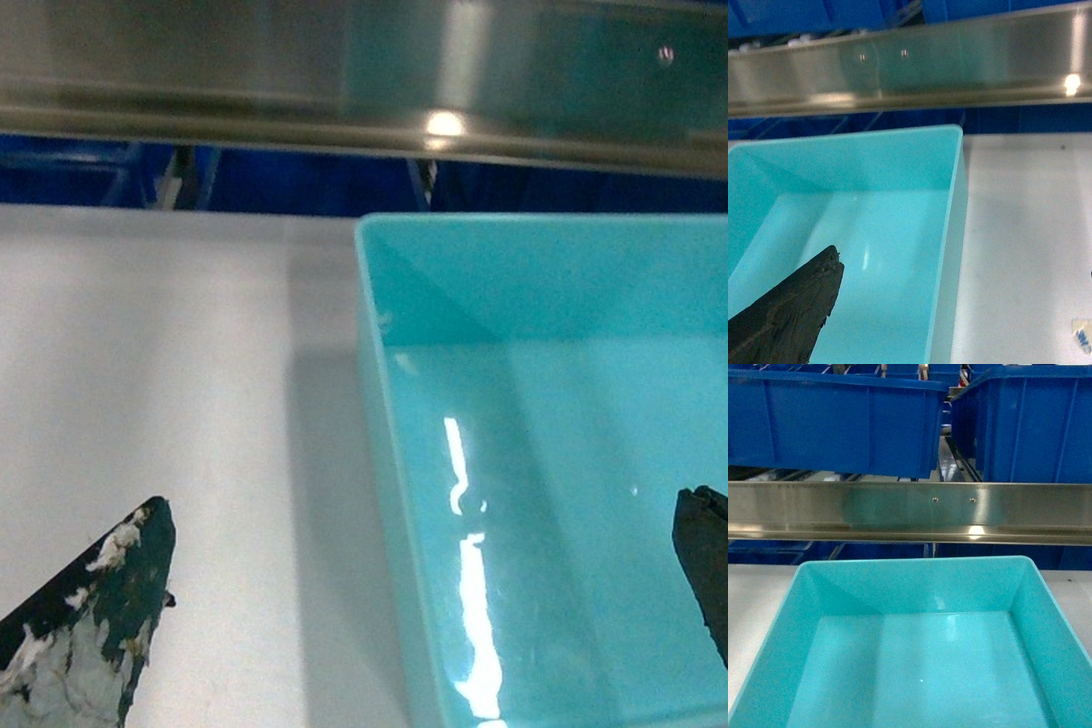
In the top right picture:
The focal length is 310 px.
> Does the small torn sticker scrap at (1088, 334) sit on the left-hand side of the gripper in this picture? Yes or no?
No.
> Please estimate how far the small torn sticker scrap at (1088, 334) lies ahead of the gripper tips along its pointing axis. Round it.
0.09 meters.
